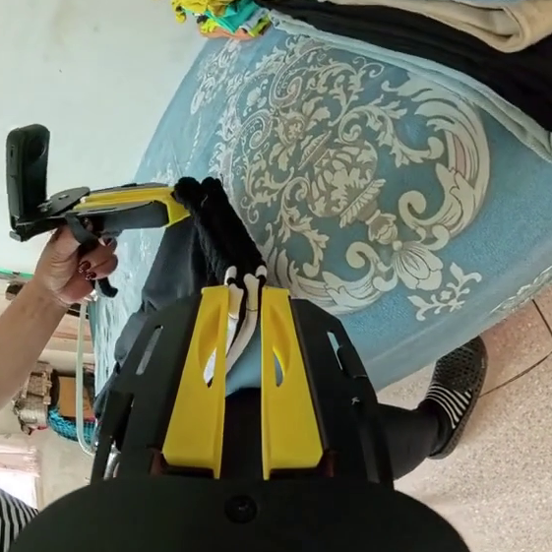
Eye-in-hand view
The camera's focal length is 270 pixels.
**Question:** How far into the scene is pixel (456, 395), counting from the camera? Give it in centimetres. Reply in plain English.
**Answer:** Somewhere near 59.2 centimeters.

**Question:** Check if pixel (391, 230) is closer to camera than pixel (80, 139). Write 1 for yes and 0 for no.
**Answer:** 1

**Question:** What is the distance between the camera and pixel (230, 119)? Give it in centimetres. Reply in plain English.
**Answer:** Approximately 48.1 centimeters.

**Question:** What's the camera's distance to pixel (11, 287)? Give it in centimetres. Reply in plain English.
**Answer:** 135.4 centimeters or so.

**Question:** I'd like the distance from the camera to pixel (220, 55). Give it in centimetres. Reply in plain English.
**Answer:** I'd say 65.6 centimeters.

